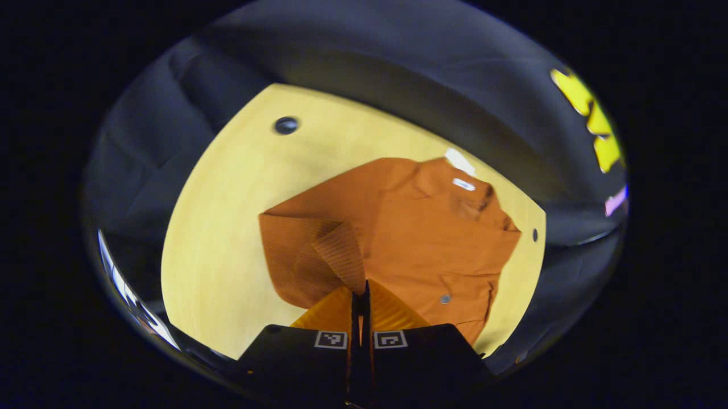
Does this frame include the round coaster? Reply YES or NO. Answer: NO
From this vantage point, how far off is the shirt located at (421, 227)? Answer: Its depth is about 311 mm.
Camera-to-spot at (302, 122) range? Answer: Depth: 319 mm.
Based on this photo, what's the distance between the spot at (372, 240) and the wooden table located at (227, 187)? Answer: About 276 mm, straight-line.
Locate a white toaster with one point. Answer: I don't see a white toaster.
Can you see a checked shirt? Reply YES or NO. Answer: NO
